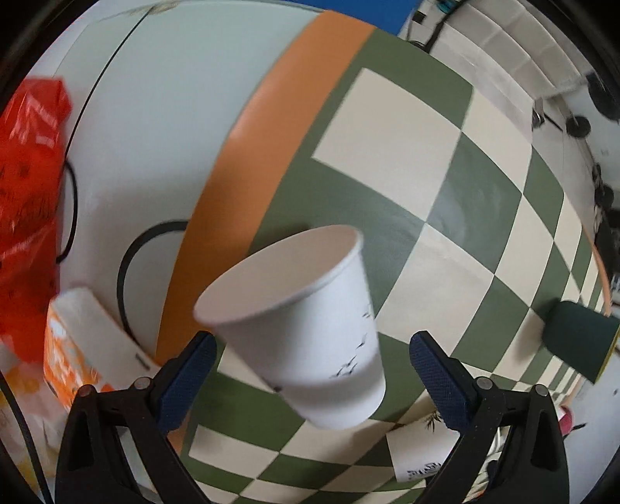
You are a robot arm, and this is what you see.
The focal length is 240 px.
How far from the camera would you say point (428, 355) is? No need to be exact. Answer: 10 cm.
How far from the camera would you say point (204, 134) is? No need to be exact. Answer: 13 cm.
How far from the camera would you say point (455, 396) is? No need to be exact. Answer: 7 cm.
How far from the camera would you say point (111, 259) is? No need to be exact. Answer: 14 cm.
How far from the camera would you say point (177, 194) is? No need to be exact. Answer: 14 cm.
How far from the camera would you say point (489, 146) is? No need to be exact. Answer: 15 cm.
